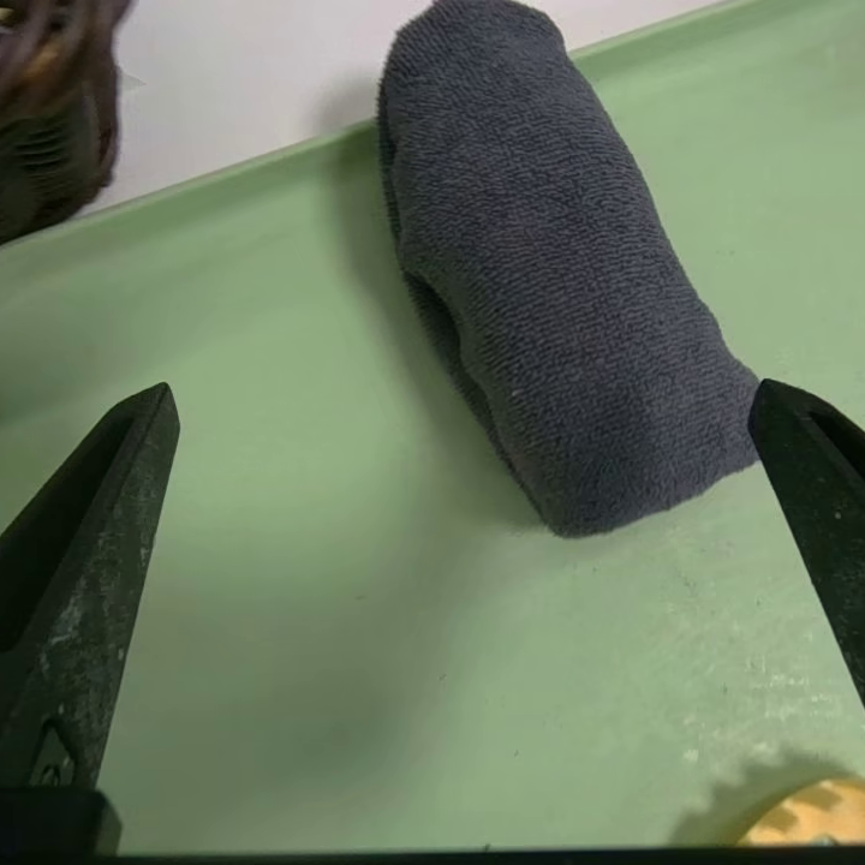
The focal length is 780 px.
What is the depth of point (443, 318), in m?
0.208
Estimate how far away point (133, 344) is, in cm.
20.6
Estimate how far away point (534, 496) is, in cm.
17.7
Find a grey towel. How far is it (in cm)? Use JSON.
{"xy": [603, 382], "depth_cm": 15.9}
